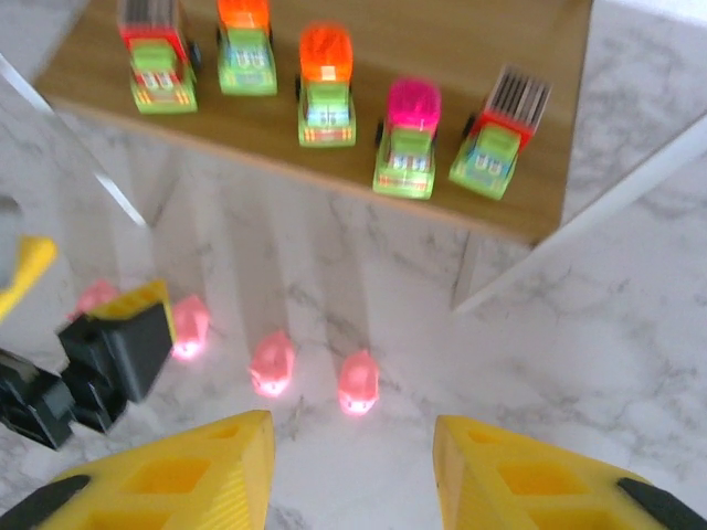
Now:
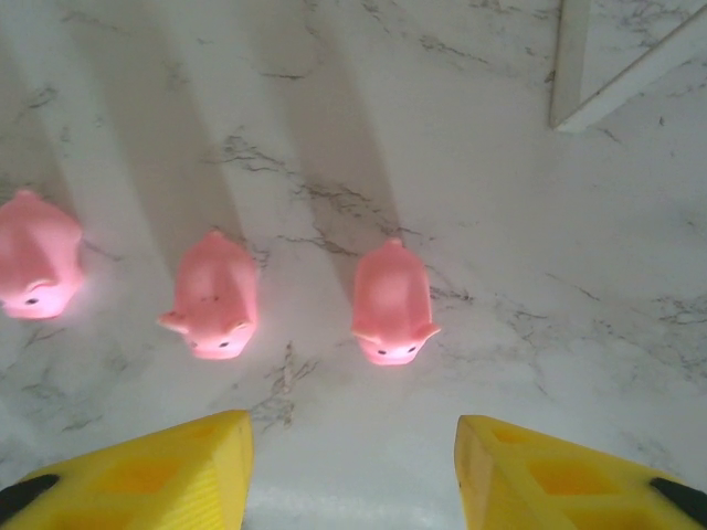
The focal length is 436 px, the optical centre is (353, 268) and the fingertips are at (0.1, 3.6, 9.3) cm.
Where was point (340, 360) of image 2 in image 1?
[326, 409]
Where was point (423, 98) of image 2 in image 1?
[391, 283]
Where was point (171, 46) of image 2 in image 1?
[272, 237]
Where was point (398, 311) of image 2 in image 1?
[361, 385]
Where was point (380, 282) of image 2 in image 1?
[354, 369]
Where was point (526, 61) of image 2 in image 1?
[444, 274]
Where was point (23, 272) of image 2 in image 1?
[186, 333]
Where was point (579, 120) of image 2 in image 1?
[465, 306]
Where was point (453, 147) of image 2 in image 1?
[402, 310]
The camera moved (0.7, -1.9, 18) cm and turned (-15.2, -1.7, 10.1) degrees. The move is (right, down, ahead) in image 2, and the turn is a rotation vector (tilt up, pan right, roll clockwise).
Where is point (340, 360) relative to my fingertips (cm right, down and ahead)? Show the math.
In image 1: (326, 409)
Lens distortion: small
Corrected for the turn = (326, 409) rotated by (15.2, 1.7, -10.1) degrees = (354, 290)
Disparity in y = 290 - 360 = -70 px
Pixels from centre = 290 - 268 = 22 px
Depth = (focal length · move down - pixels from centre · move ahead) / disparity = (436 · (-1.9) - 22 · 18) / (-70) = (-828.4 - 396) / (-70) = -1224.4 / (-70) = 17.5 cm
Right of the camera = (x - centre x) · depth / focal length = (340 - 353) · 17.5 / 436 = -0.5 cm
Down from the camera = (y - centre y) · depth / focal length = (360 - 268) · 17.5 / 436 = 3.7 cm
Offset = (right, down, depth) - fingertips = (-0.5, 3.7, 17.5) - (0.1, 3.6, 9.3) = (-0.6, 0.1, 8.2) cm
Between the fingers? no
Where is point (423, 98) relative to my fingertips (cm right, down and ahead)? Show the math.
In image 1: (391, 283)
Lens distortion: small
Corrected for the turn = (391, 283) rotated by (15.2, 1.7, -10.1) degrees = (397, 158)
Disparity in y = 158 - 98 = 60 px
Pixels from centre = 158 - 268 = -110 px
Depth = (focal length · move down - pixels from centre · move ahead) / disparity = (436 · (-1.9) - (-110) · 18) / 60 = (-828.4 - (-1980)) / 60 = 1151.6 / 60 = 19.2 cm
Right of the camera = (x - centre x) · depth / focal length = (423 - 353) · 19.2 / 436 = 3.1 cm
Down from the camera = (y - centre y) · depth / focal length = (98 - 268) · 19.2 / 436 = -7.5 cm
Offset = (right, down, depth) - fingertips = (3.1, -7.5, 19.2) - (0.1, 3.6, 9.3) = (3.0, -11.1, 9.9) cm
Between the fingers? no
